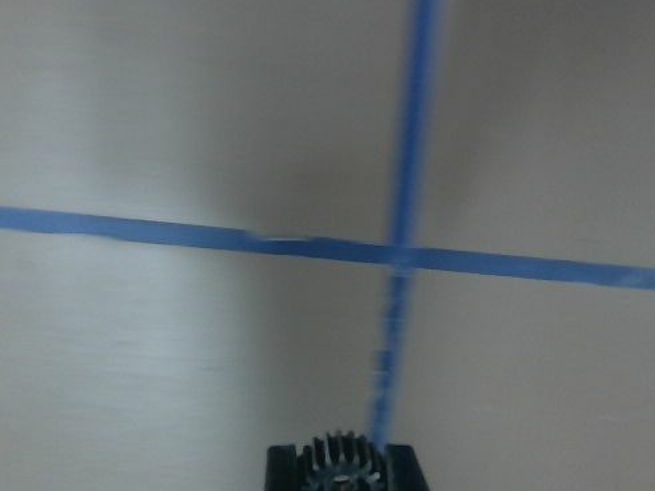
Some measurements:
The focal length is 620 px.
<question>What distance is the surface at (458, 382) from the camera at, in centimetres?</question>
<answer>29.7 cm</answer>
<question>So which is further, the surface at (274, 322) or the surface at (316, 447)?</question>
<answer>the surface at (274, 322)</answer>
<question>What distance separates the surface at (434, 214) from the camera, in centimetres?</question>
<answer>26.7 cm</answer>
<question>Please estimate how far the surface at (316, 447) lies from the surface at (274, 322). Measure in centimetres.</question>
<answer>13.2 cm</answer>
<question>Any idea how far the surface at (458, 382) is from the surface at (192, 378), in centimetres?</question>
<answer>12.6 cm</answer>
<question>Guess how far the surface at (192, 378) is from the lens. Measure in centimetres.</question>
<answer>28.7 cm</answer>
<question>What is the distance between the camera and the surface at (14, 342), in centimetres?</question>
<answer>27.5 cm</answer>
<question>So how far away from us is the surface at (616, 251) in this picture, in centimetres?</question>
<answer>27.9 cm</answer>
